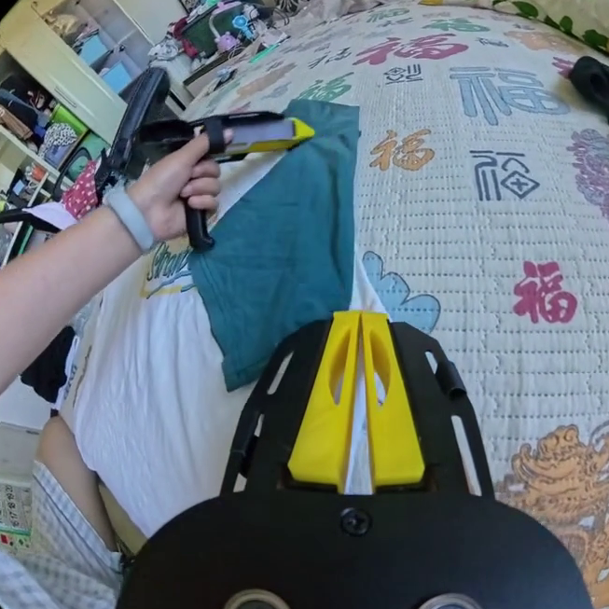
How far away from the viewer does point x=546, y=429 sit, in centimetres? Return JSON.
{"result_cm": 10.0}
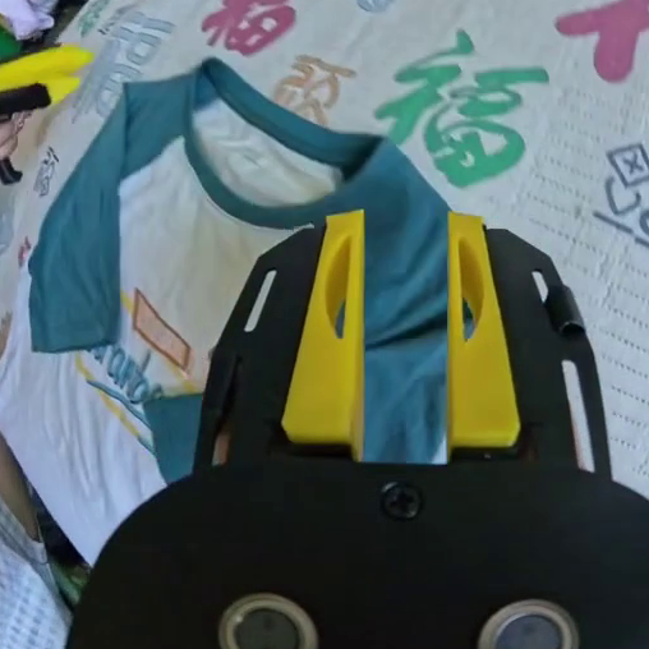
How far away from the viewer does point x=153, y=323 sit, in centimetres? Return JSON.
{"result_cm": 29.5}
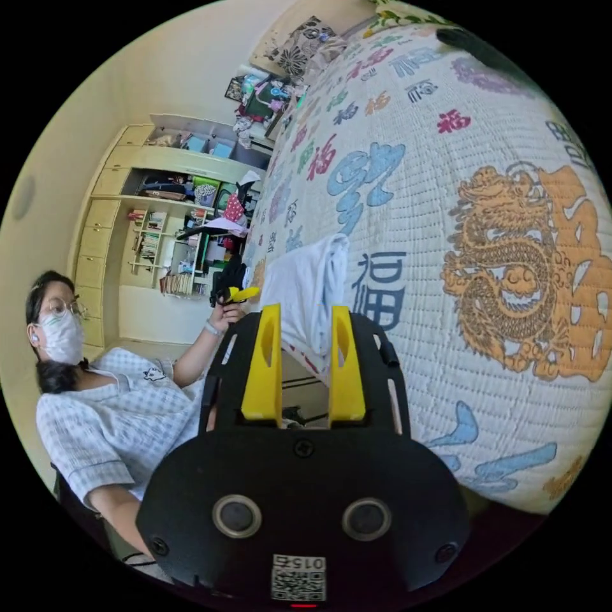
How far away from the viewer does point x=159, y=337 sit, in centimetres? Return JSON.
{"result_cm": 238.9}
